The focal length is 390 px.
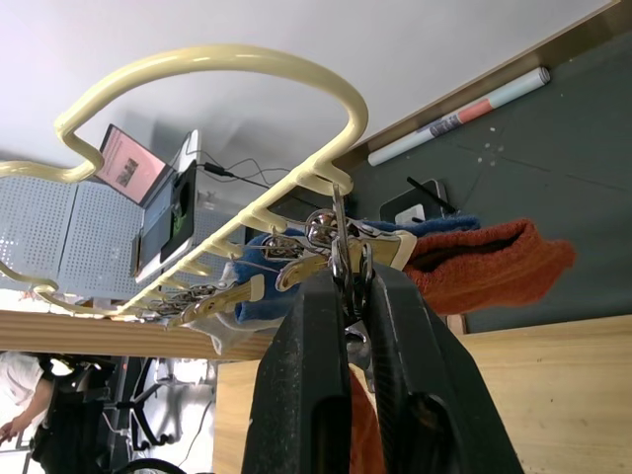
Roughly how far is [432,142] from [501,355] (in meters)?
0.99

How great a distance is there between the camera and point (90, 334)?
47.4cm

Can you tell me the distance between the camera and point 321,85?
88mm

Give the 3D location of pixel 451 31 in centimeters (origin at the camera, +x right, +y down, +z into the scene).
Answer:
(31.5, -46.7, 87.5)

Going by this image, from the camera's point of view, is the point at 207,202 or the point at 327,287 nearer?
the point at 327,287

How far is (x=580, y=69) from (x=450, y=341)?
112.6 centimetres

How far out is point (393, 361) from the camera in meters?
0.07

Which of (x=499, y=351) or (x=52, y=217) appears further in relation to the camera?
(x=52, y=217)

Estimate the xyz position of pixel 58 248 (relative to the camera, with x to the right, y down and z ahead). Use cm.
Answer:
(-97.5, 5.9, 143.5)

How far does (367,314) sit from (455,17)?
3.118 feet

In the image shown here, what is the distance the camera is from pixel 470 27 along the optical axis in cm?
86.8

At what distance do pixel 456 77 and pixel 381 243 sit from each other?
1.03 m

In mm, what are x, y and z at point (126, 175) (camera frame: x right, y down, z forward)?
(-632, -193, 1273)

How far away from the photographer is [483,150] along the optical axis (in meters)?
1.05

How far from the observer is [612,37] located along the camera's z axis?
0.87m

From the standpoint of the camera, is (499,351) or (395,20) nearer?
(499,351)

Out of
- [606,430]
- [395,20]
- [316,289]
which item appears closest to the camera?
[316,289]

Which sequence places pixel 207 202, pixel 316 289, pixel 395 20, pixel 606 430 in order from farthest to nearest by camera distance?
pixel 207 202, pixel 395 20, pixel 606 430, pixel 316 289

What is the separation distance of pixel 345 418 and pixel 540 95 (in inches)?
44.71

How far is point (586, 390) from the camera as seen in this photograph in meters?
0.26

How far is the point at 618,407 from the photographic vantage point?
0.24 metres

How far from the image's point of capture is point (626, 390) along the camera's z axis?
24.1cm

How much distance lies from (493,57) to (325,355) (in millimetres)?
1090
